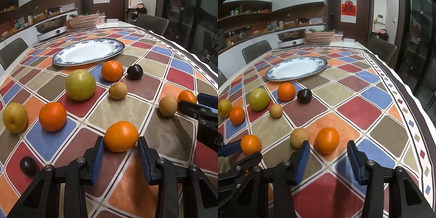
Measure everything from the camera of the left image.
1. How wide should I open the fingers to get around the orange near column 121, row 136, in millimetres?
It measures about 37 mm.
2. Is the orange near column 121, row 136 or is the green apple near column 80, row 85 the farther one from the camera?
The green apple is the farther one.
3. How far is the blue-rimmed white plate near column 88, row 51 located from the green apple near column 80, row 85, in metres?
I'd say 0.206 m.
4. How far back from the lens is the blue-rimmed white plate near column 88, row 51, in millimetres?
That's 288 mm.
